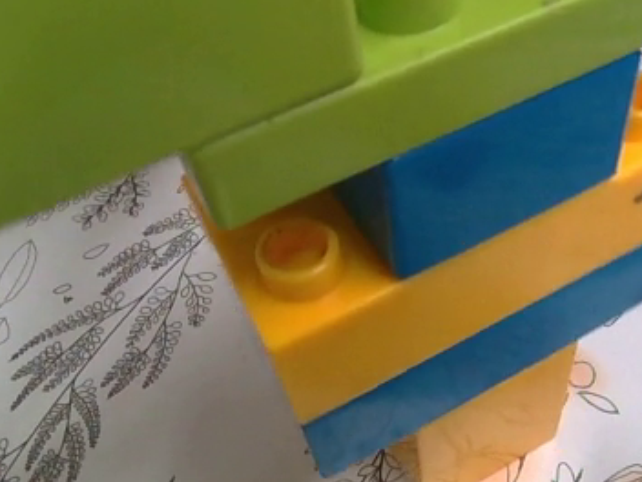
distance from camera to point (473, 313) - 9 cm
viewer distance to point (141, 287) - 19 cm
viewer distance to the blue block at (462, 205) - 7 cm
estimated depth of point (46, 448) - 16 cm
